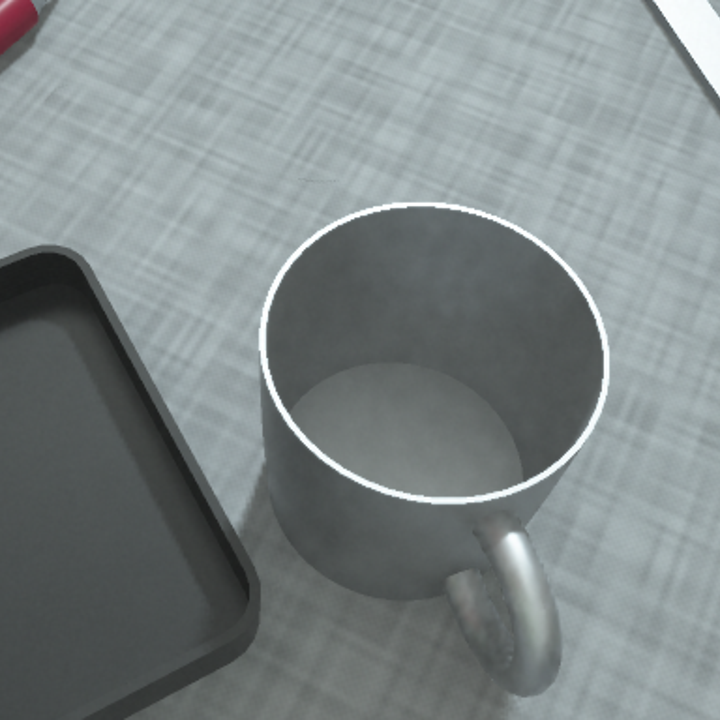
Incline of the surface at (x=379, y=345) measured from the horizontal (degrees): 87°
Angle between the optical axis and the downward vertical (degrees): 31°
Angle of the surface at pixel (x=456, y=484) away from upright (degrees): 90°
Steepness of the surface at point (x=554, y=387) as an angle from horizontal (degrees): 88°
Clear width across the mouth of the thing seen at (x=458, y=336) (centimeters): 7.3 cm
